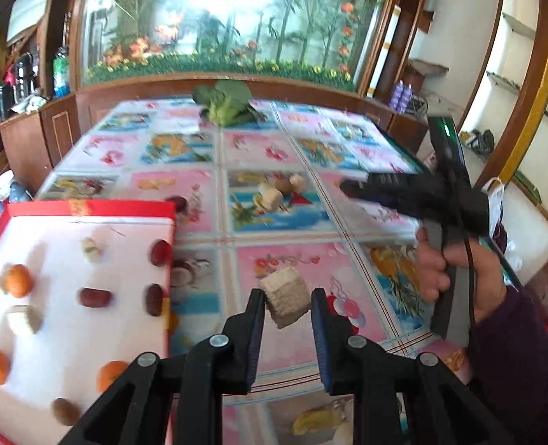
- camera range to the surface at <168, 376>: 2.4 inches
- the surface at <330, 58> depth (from camera): 47.7 inches
- camera depth of the surface at <294, 265>: 9.1 inches
